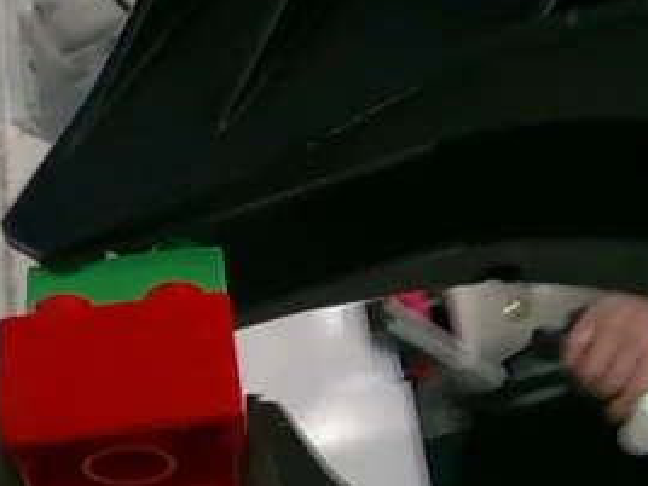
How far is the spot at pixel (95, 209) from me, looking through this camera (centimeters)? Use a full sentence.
The camera is separated from the spot at pixel (95, 209) by 14.9 cm.
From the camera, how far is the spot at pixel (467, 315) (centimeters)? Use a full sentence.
The distance from the camera to the spot at pixel (467, 315) comes out to 117.2 cm.
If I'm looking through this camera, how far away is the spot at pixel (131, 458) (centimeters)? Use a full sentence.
The spot at pixel (131, 458) has a depth from the camera of 12.3 cm.
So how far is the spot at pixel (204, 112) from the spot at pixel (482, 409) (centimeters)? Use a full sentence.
The spot at pixel (204, 112) and the spot at pixel (482, 409) sit about 97.3 cm from each other.
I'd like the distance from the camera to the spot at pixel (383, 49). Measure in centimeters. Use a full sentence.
The estimated depth of the spot at pixel (383, 49) from the camera is 15.3 cm.
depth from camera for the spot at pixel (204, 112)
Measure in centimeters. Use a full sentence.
The spot at pixel (204, 112) has a depth from the camera of 15.5 cm.
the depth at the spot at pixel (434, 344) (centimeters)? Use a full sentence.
The camera is separated from the spot at pixel (434, 344) by 102.9 cm.
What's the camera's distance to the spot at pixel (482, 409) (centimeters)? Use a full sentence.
The range from the camera to the spot at pixel (482, 409) is 108.5 cm.
